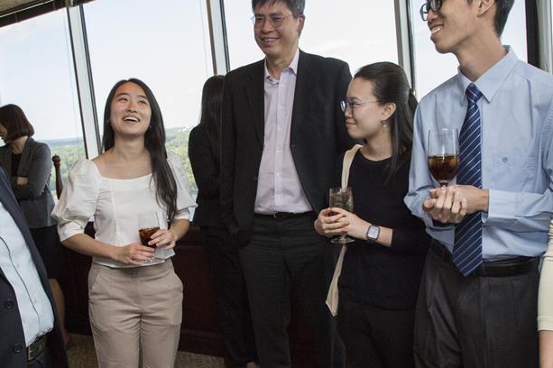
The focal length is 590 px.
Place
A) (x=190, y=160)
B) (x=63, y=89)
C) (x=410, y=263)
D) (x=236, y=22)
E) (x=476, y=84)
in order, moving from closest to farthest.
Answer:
(x=476, y=84)
(x=410, y=263)
(x=190, y=160)
(x=236, y=22)
(x=63, y=89)

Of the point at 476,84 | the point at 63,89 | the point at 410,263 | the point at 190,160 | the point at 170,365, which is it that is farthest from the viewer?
the point at 63,89

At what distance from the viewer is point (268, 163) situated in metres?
2.67

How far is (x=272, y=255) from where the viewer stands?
267cm

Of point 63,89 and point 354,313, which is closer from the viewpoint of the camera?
point 354,313

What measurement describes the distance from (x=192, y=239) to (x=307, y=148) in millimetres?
1580

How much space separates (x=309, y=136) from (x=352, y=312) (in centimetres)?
80

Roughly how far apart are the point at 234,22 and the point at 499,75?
417 cm

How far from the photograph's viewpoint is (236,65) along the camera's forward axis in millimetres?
5599

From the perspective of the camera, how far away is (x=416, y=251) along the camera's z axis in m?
2.07

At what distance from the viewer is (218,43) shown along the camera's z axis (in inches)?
224

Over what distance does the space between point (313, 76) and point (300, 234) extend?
27.3 inches

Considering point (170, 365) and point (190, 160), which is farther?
point (190, 160)

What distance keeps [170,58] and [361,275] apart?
4.49 metres

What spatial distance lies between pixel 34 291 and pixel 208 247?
197 cm

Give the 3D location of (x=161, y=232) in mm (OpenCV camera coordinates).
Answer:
(-435, 183, 2223)

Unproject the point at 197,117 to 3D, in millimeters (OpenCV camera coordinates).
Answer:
(-805, -666, 6007)

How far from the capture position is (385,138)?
219 centimetres

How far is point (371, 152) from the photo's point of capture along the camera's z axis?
223 centimetres

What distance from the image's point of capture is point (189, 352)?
410 centimetres

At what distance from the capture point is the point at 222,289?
353 centimetres

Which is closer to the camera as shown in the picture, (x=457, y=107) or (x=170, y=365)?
(x=457, y=107)

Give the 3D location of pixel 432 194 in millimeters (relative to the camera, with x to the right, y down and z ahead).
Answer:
(406, 29, 1598)
